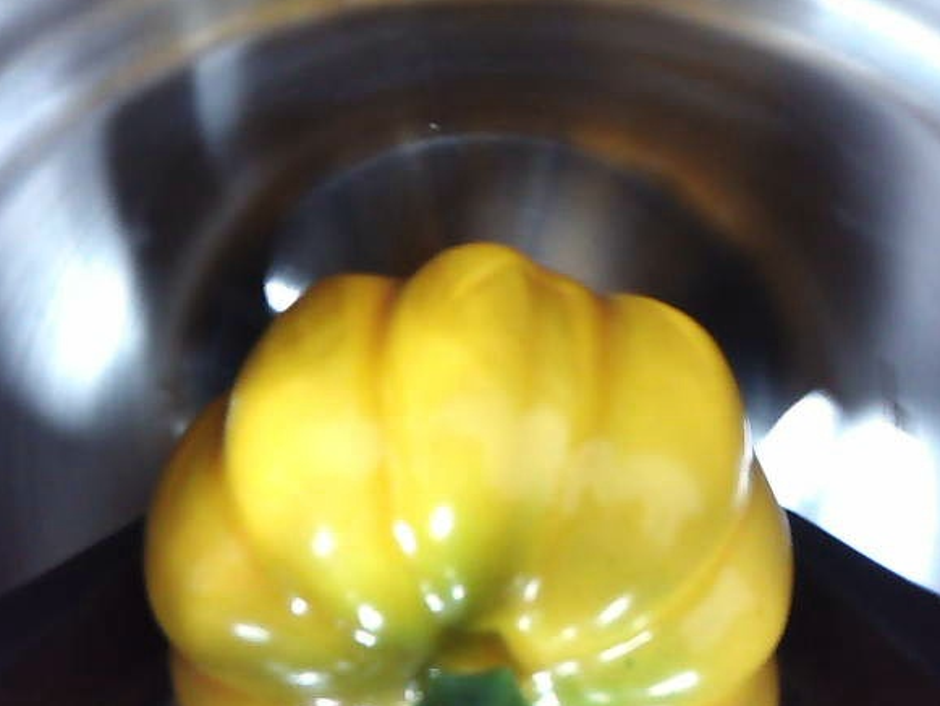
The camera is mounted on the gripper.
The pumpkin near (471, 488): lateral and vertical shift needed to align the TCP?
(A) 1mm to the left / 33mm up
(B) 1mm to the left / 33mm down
A
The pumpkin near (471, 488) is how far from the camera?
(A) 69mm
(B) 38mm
A
